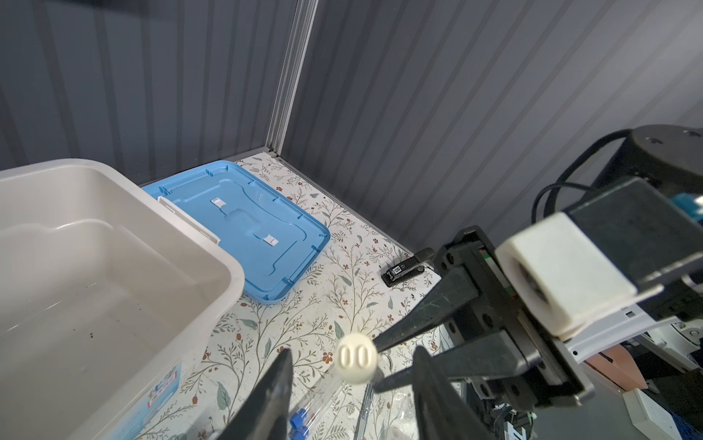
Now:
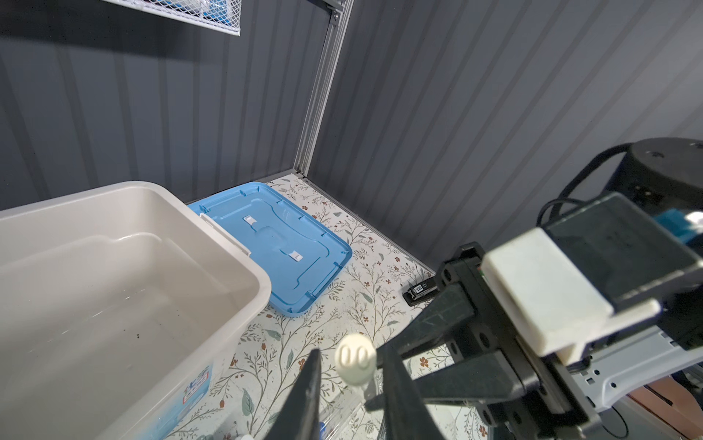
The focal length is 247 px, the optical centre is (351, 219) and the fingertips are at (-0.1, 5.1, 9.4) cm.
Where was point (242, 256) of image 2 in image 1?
[210, 244]
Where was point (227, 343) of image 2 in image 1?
[197, 338]
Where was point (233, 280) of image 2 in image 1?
[201, 271]
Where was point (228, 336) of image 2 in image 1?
[199, 332]
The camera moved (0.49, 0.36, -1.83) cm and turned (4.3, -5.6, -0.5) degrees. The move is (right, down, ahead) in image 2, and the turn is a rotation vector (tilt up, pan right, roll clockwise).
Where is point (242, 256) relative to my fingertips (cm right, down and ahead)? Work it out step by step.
Same point in image 1: (210, 244)
Lens distortion: small
Without the rotation = (210, 244) rotated by (-4.3, 5.6, 0.5) degrees = (239, 260)
Disparity in y = 260 - 256 = 4 px, too small to triangulate
Estimated depth: about 29.2 cm
Right of the camera: about -12.9 cm
Down from the camera: about 4.0 cm
From the fingertips = (right, down, depth) - fingertips = (-12.9, 4.0, 29.2) - (-0.1, 5.1, 9.4) = (-12.8, -1.1, 19.8) cm
Would the fingertips close on that exact spot? no
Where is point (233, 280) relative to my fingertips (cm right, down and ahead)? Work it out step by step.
Same point in image 1: (201, 271)
Lens distortion: small
Without the rotation = (201, 271) rotated by (-4.3, 5.6, 0.5) degrees = (229, 286)
Disparity in y = 286 - 280 = 6 px, too small to triangulate
Estimated depth: about 30.0 cm
Right of the camera: about -14.4 cm
Down from the camera: about 6.9 cm
From the fingertips = (right, down, depth) - fingertips = (-14.4, 6.9, 30.0) - (-0.1, 5.1, 9.4) = (-14.3, 1.8, 20.6) cm
Would the fingertips close on that exact spot? no
